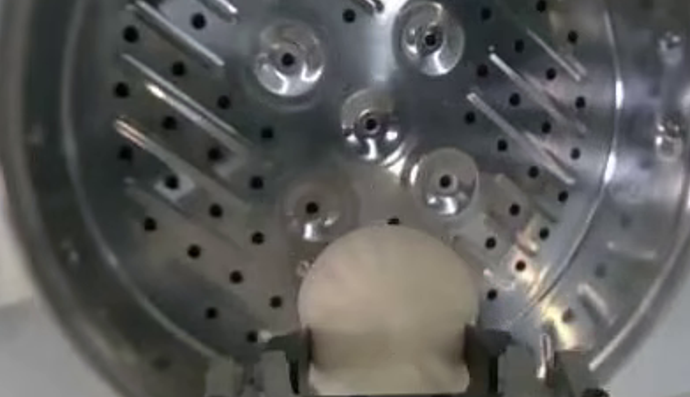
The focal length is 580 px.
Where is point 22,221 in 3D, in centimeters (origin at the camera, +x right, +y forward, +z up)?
(-11.7, 21.5, -0.8)

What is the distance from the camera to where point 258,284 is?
287 millimetres

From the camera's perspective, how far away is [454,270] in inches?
9.02

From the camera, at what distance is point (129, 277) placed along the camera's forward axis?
0.262 m

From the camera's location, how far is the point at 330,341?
0.742 ft

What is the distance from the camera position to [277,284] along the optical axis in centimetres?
28.9

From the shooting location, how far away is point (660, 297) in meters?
0.268

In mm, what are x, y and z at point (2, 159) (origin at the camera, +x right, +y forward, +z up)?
(-120, 210, 13)

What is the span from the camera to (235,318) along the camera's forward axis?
0.288m

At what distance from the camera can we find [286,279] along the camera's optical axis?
0.950 ft

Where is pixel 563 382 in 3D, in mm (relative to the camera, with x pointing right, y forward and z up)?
(65, 167, -54)

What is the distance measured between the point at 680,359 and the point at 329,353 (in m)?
0.456

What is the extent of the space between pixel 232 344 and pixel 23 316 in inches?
8.39

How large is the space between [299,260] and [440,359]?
0.311ft

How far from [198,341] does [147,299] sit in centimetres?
3.3

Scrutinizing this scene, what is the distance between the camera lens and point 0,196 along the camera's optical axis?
0.212 m

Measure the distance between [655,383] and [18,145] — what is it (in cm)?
55.5
